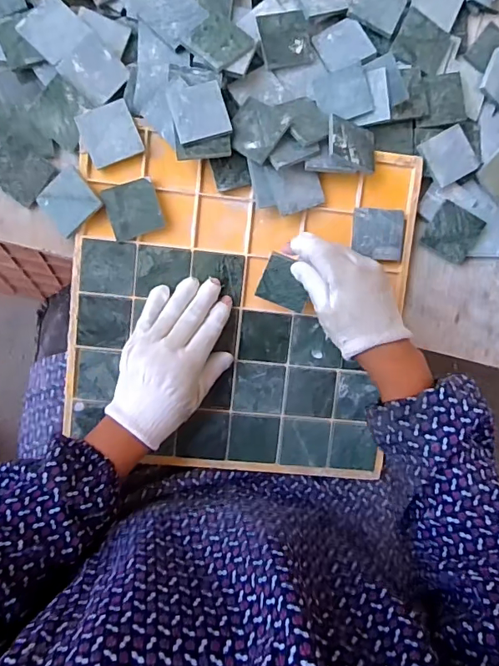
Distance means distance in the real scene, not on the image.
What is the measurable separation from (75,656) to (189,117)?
406 mm

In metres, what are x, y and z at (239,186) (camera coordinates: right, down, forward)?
(-0.009, -0.141, 0.458)

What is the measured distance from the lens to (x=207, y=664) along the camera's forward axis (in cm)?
26.7

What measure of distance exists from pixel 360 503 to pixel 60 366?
0.344 m

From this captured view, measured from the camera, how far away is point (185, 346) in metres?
0.432

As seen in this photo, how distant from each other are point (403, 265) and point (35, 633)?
419 millimetres

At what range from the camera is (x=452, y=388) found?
364 millimetres

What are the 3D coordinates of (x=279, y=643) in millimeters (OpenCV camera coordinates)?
(16, 167, 256)

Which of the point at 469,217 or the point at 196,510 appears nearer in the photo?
the point at 196,510

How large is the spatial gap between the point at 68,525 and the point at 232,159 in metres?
0.348

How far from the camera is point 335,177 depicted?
46.1 cm

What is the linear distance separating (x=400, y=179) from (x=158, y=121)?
238 millimetres

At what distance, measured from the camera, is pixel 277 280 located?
437mm

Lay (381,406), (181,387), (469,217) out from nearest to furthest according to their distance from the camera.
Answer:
1. (381,406)
2. (181,387)
3. (469,217)

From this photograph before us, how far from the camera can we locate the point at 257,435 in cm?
48.6

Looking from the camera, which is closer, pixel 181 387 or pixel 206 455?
pixel 181 387

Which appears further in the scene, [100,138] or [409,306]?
[409,306]

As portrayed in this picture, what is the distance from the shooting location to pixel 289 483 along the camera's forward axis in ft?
1.659

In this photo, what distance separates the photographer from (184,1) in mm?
447

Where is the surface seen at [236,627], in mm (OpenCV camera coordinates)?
(-8, 180, 291)

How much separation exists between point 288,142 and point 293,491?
351 mm

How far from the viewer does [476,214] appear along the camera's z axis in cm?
48.1

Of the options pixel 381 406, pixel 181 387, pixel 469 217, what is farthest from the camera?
pixel 469 217
